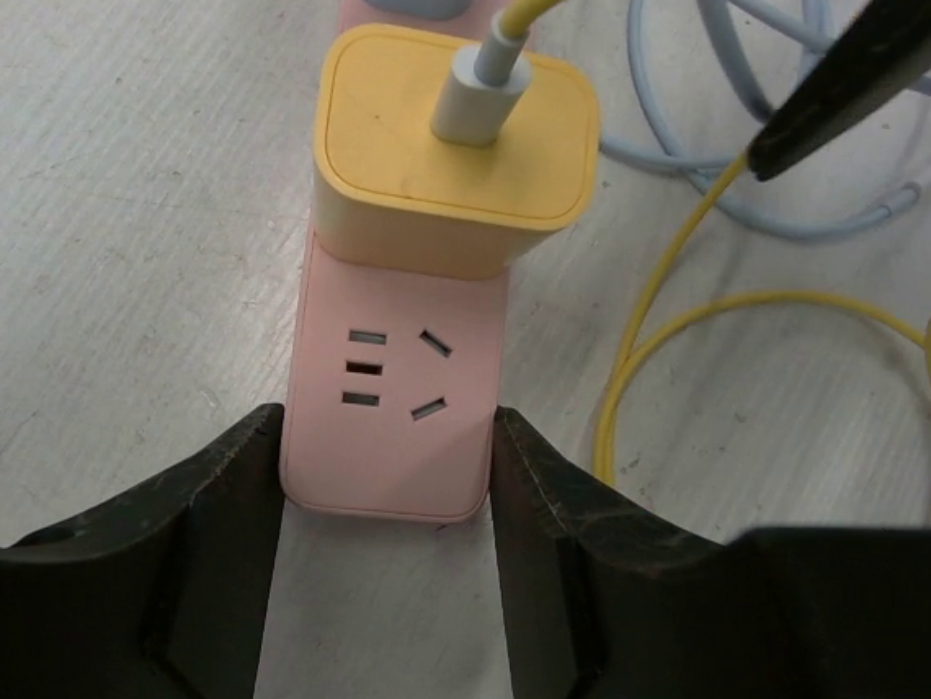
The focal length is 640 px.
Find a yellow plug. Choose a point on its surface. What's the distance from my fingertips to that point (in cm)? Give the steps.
Where the fingertips would meet: pixel (389, 423), depth: about 14.9 cm
Yellow plug: pixel (409, 201), depth: about 9.4 cm
Ahead = object depth - fingertip depth = 9.4 - 14.9 = -5.5 cm
Right of the fingertips: about 0.5 cm
Down from the fingertips: about -3.9 cm
Distance = sqrt(ahead^2 + right^2 + down^2) = sqrt((-5.5)^2 + 0.5^2 + (-3.9)^2) = 6.8 cm
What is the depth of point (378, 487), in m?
0.130
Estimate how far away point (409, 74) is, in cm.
9.4
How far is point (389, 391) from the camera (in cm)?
13.2
